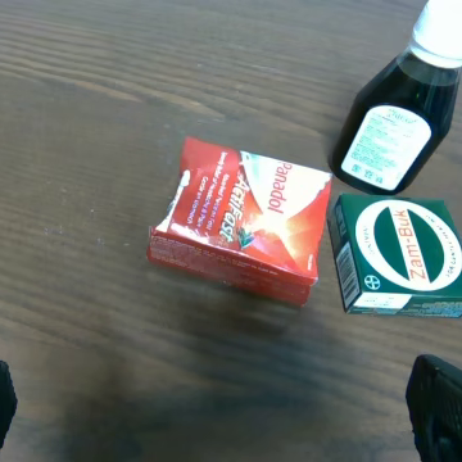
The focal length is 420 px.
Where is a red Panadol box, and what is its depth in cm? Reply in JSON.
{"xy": [239, 231], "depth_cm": 20.6}
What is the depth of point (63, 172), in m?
0.258
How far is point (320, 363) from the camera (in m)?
0.203
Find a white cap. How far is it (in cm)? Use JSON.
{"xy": [456, 21], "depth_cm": 18.6}
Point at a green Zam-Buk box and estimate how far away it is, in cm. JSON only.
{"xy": [407, 276], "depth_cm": 20.7}
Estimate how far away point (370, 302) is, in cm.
21.0
